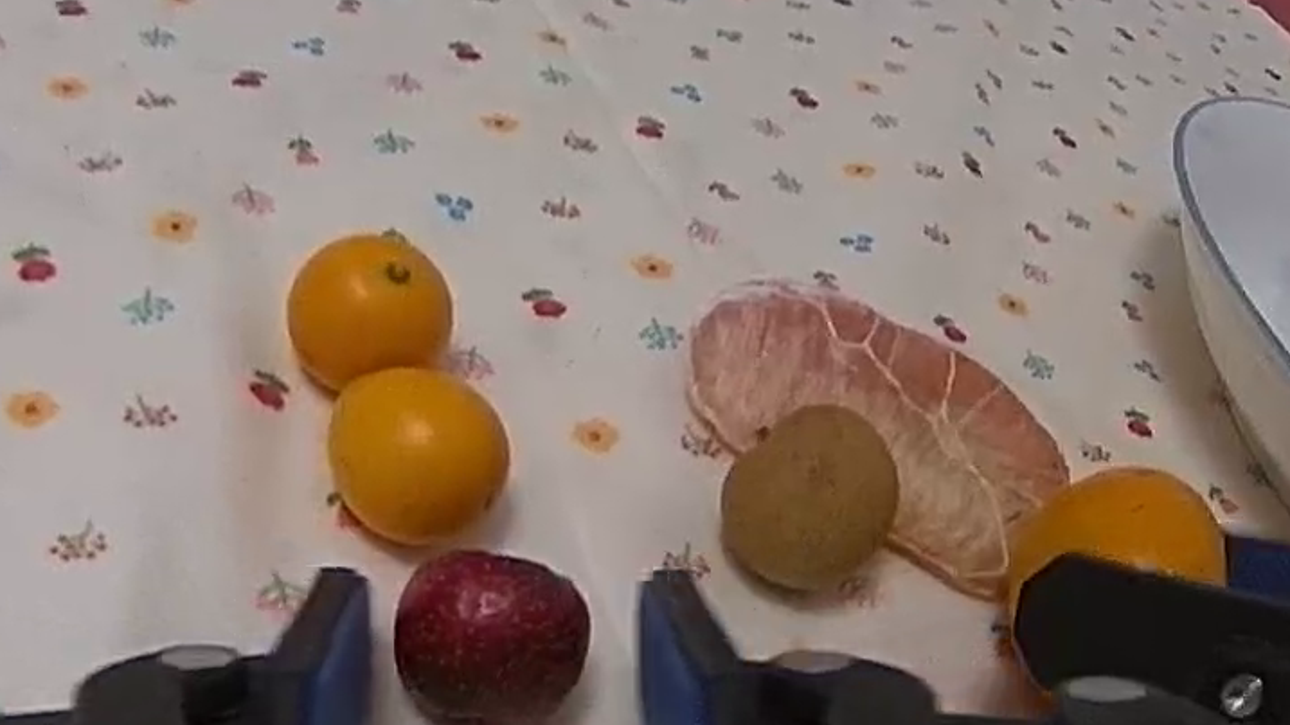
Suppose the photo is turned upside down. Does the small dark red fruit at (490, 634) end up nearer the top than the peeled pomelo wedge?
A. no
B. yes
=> B
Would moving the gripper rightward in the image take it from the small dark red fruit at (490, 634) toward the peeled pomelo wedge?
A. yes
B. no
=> A
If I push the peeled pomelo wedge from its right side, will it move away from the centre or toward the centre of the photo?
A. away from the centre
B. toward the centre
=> B
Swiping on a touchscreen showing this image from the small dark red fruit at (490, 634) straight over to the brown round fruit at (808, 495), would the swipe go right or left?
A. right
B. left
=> A
